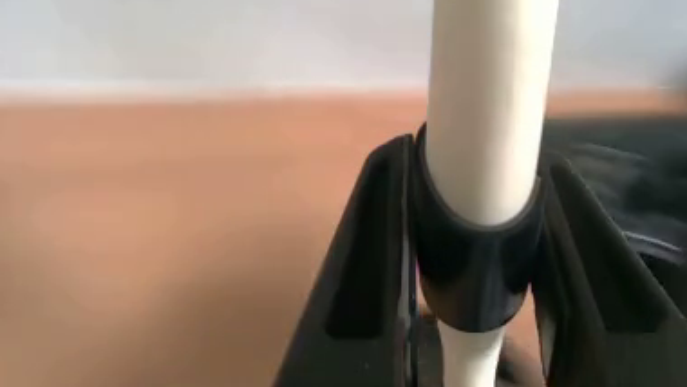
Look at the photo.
pixel (221, 55) distance from viewpoint (mm) = 695
closest to lens, pixel (626, 82) or pixel (158, 351) = pixel (158, 351)
estimated 3D distance, pixel (42, 76) to pixel (261, 154) (mm) = 238
measured depth of pixel (261, 154) (mm) = 682
Euclidean pixel (626, 82)–pixel (158, 351) (mm) = 944
camera-to-pixel (310, 4) distance (mm) = 674
